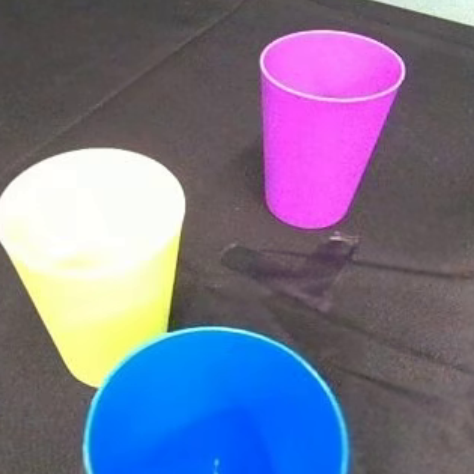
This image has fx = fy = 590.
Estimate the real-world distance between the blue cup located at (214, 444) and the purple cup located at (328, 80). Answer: 197 mm
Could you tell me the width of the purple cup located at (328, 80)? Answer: 52 mm
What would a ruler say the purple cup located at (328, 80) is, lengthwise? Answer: 94 mm
